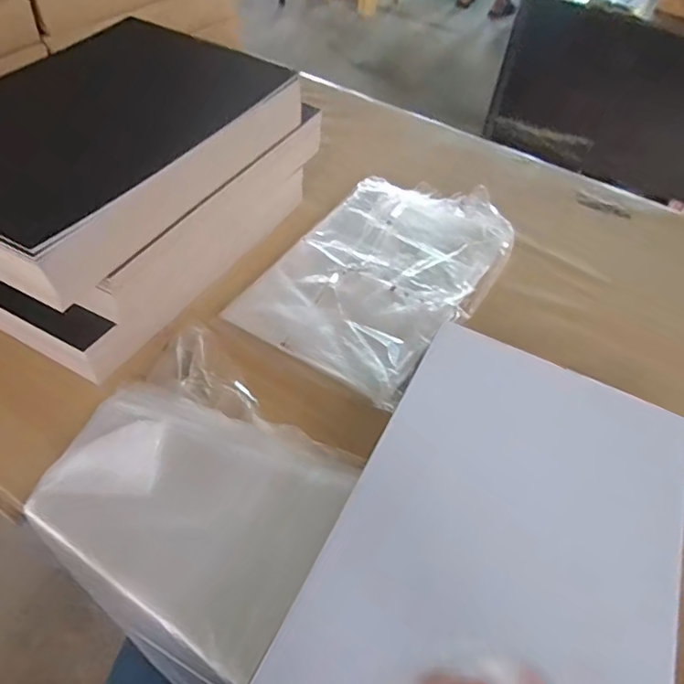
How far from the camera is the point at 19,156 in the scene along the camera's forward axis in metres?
0.611

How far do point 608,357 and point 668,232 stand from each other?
259mm

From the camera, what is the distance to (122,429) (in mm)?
524

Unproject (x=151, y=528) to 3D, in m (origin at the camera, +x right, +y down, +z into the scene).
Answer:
(-0.167, 0.163, 0.484)

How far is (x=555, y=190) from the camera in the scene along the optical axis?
904mm

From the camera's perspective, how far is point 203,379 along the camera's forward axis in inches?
23.15

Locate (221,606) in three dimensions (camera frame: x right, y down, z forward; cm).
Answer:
(-9.6, 21.2, 44.3)

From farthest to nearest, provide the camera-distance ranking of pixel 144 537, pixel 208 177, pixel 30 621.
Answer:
1. pixel 30 621
2. pixel 208 177
3. pixel 144 537

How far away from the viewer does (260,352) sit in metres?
0.610

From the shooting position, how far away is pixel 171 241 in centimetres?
57.5

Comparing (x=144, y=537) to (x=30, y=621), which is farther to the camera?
(x=30, y=621)

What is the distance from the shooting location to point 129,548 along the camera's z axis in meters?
0.475

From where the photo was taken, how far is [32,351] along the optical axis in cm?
69.0

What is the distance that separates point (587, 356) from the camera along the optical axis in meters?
0.733

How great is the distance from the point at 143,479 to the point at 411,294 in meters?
0.373

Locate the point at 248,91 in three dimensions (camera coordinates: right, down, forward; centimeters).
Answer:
(-11.7, -31.3, 69.4)

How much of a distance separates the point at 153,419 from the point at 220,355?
0.105 m

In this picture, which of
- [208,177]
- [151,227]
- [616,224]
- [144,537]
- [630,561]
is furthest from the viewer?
[616,224]

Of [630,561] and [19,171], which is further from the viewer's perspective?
[19,171]

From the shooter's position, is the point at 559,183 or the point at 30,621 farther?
the point at 30,621

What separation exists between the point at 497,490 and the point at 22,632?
132.8 centimetres

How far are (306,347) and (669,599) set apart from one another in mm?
397

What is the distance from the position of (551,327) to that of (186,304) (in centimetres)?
48.2
